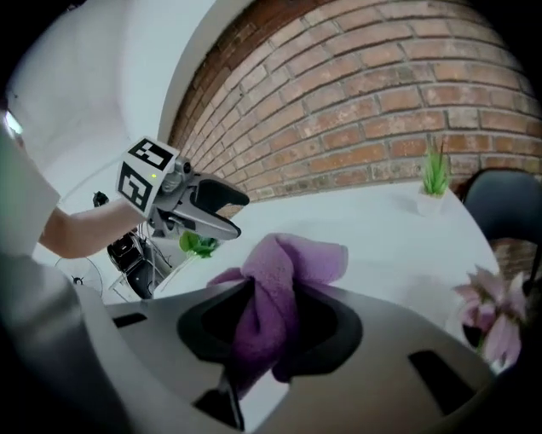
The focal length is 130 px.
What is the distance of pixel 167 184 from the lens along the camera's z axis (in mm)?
138

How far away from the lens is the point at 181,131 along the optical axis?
66.2 cm

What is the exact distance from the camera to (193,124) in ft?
1.867

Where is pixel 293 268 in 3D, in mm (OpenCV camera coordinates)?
(19, 43, 102)

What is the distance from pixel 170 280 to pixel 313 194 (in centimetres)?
60.2

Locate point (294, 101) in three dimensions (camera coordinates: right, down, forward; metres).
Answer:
(0.069, -0.342, 0.298)

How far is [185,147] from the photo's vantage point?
0.744 m

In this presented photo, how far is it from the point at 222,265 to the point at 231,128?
1.756 feet

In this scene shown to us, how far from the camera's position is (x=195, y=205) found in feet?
0.522

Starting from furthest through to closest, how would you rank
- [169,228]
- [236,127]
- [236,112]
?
[236,127] > [236,112] > [169,228]

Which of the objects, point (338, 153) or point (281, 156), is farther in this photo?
point (281, 156)

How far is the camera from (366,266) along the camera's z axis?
0.529 feet

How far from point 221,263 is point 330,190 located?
41.8 cm

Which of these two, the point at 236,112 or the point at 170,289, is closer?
the point at 170,289

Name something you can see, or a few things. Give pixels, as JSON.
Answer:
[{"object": "cloth", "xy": [275, 290]}]

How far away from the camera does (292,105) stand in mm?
309

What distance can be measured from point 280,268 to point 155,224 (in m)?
0.182

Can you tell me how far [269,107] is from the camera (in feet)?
1.132
